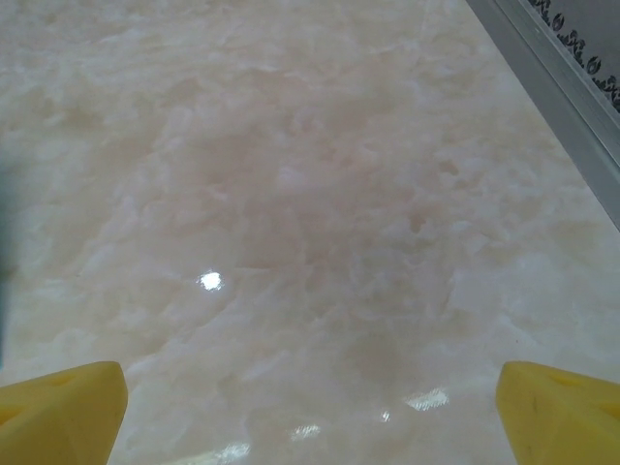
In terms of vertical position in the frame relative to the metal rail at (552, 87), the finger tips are further down.
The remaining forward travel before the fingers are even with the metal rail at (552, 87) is 24.1 cm.
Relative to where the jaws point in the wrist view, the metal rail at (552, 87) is 5.0 cm up.
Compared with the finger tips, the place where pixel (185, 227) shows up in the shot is higher.
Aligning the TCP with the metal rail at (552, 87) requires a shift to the right.
